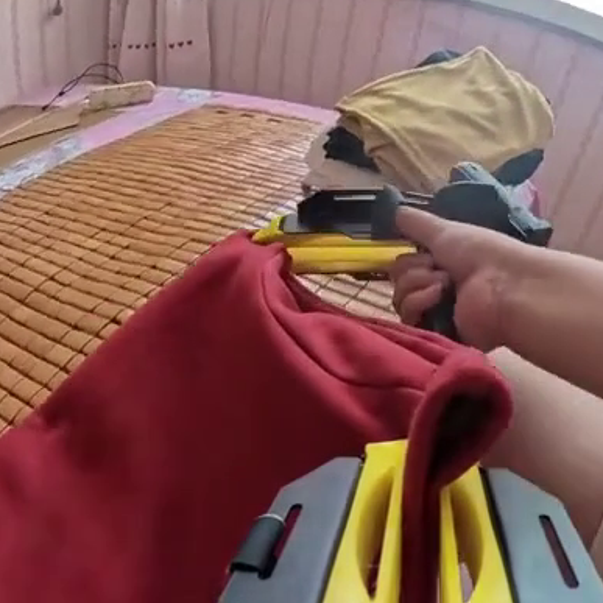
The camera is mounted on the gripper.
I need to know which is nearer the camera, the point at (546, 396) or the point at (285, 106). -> The point at (546, 396) is nearer the lens.
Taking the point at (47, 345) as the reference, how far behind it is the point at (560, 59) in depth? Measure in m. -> It's 0.76 metres deeper.
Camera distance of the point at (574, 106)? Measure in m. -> The depth is 1.26 metres.
